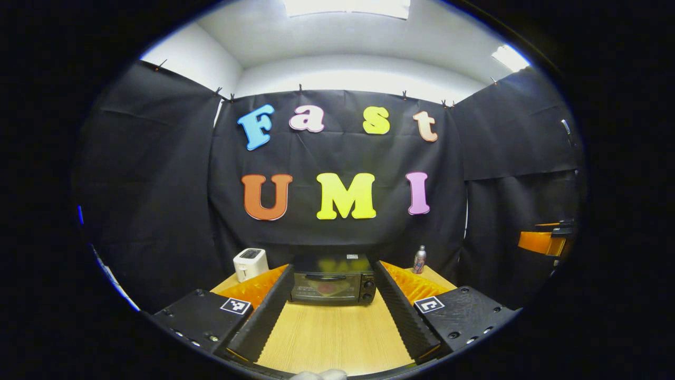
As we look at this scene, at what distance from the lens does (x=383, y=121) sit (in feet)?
3.072

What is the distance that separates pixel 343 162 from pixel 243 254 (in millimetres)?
742

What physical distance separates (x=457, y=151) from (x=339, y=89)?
3.064 feet

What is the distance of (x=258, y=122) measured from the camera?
88.8 centimetres

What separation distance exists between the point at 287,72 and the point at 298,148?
0.822 meters

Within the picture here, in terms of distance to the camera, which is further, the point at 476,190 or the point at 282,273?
the point at 476,190

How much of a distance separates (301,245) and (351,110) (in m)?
0.950

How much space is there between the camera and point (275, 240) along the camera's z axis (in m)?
0.843

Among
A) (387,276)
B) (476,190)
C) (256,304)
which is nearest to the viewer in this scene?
(256,304)

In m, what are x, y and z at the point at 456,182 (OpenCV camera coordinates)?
(0.788, -0.090, 0.893)

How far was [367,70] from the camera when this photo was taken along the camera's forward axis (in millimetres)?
973

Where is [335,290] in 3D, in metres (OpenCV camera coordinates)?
(0.000, 0.373, 0.490)

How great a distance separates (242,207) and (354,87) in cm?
114.5

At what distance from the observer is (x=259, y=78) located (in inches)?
36.97

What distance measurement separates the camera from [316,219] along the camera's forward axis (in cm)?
87.2

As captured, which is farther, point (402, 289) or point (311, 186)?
point (311, 186)

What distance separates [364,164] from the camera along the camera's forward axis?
0.916 m

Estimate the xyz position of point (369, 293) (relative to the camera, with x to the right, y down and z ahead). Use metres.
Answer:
(0.113, 0.377, 0.466)

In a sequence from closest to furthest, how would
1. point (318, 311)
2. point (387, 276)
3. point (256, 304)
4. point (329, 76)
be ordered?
point (256, 304) → point (387, 276) → point (318, 311) → point (329, 76)

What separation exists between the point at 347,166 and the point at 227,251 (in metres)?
0.920

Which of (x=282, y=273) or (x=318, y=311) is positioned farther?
(x=318, y=311)

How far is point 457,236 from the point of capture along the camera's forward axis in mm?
863

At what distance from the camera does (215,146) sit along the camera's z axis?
2.654 feet
